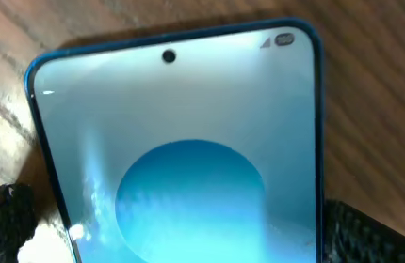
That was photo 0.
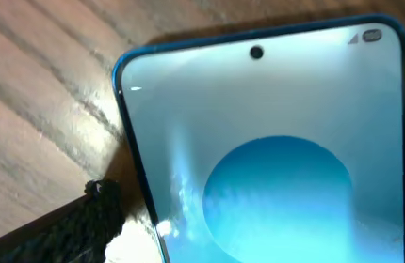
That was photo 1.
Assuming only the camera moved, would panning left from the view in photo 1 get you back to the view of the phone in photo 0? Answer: no
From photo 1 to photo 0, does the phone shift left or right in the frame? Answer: left
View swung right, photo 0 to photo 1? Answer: no
